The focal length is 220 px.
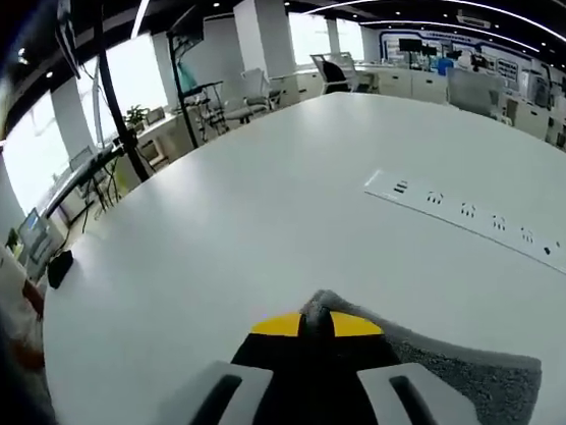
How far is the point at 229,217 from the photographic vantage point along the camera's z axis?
252mm

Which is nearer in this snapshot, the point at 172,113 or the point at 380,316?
the point at 380,316

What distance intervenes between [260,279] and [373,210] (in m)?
0.130

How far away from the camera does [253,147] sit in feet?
1.376

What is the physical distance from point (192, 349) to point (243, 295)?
0.065 metres

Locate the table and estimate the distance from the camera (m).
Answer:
[279, 203], 0.252 m

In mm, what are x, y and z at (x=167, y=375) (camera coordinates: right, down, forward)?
(-98, 127, 116)

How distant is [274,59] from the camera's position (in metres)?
3.305

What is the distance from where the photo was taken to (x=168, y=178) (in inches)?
16.22

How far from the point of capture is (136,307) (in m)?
0.174

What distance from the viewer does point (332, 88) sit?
185.9 centimetres

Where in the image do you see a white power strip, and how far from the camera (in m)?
(468, 221), 0.160 m

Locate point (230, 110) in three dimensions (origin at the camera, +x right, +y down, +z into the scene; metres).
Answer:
(-0.805, -1.489, 2.866)

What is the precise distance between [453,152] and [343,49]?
19.945ft

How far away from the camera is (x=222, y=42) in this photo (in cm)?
335.5

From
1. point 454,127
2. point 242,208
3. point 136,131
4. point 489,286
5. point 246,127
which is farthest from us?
point 136,131

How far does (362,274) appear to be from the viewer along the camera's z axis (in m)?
0.155

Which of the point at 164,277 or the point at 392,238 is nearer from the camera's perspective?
the point at 392,238

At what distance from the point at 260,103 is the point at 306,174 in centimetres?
281.1
